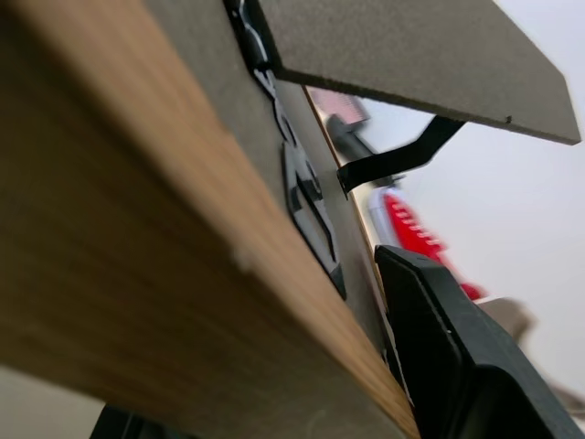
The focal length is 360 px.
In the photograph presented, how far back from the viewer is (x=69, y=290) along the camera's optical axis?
0.031 metres

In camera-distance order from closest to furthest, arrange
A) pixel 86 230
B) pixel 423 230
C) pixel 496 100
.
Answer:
pixel 86 230 → pixel 496 100 → pixel 423 230

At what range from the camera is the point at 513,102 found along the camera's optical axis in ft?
0.295

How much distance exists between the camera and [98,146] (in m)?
0.026

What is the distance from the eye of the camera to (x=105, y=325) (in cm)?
3.4

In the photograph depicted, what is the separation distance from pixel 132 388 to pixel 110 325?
0.010 meters

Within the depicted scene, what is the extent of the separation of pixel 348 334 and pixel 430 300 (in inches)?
0.95

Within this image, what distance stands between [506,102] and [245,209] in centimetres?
8.1

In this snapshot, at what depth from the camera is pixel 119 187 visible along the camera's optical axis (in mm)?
27

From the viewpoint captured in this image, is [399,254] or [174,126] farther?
[399,254]

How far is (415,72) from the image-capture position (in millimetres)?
63

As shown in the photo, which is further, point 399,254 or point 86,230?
point 399,254

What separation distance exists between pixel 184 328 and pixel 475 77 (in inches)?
3.13

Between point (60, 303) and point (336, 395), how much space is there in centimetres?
3.5

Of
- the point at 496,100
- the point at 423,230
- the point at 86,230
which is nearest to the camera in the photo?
the point at 86,230

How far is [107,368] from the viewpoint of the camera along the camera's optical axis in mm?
37

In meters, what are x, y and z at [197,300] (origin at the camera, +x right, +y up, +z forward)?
(-0.008, -0.008, 0.034)

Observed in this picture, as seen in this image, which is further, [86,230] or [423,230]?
[423,230]

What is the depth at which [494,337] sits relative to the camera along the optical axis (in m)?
0.060

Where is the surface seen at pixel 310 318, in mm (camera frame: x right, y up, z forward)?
(3, -11, 41)

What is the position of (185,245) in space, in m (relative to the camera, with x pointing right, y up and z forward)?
(-0.009, -0.002, 0.030)

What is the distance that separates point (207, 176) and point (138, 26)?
0.015 metres

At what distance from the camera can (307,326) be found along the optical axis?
4.0 centimetres
